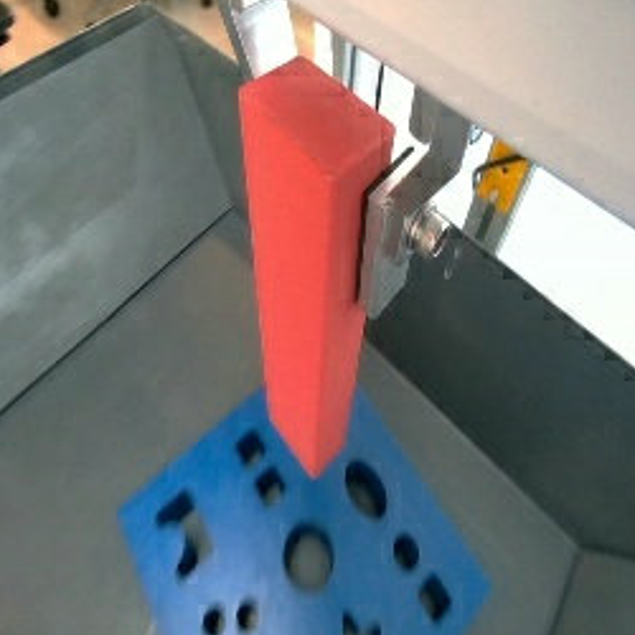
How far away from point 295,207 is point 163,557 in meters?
0.29

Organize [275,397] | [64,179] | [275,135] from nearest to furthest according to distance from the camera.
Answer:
[275,135], [275,397], [64,179]

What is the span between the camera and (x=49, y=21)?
2277 mm

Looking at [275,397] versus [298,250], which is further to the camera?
[275,397]

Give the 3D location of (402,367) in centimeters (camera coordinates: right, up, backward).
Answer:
(9.8, -4.3, -45.9)

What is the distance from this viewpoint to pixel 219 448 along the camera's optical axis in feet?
1.20

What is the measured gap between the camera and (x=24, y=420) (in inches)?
16.62

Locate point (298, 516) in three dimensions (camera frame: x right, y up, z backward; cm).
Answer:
(-1.7, -13.0, -34.3)

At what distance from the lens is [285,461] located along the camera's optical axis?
36.5 centimetres

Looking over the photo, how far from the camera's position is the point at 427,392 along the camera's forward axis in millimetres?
447

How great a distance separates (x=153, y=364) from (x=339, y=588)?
278 mm

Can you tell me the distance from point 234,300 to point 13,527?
0.925 feet

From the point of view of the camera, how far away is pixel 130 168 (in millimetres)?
491

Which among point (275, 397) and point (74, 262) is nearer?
point (275, 397)

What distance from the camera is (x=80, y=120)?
18.14 inches

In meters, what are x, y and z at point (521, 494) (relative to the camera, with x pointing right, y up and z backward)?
(0.212, -0.137, -0.409)

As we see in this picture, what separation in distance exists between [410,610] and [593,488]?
0.19 meters

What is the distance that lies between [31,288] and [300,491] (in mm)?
345

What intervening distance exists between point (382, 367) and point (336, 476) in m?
0.14

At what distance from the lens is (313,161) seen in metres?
0.11

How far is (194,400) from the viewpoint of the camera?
0.44 metres

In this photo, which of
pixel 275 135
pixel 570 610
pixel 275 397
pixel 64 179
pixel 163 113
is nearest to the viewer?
pixel 275 135
